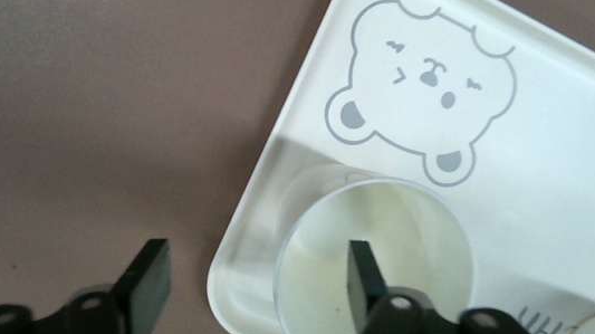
Teleop check: in the wrist view, should I jog up or down to line up with the tray near x=549, y=129, and how far (centimetres)? Answer: 4.3 cm up
camera to the tray near x=549, y=129 distance pls
Give it in centimetres. Answer: 25.1 cm
Where is the tray near x=549, y=129 left-right relative to the gripper fingers, and how far (centimetres)? Answer: 16.5 cm to the right
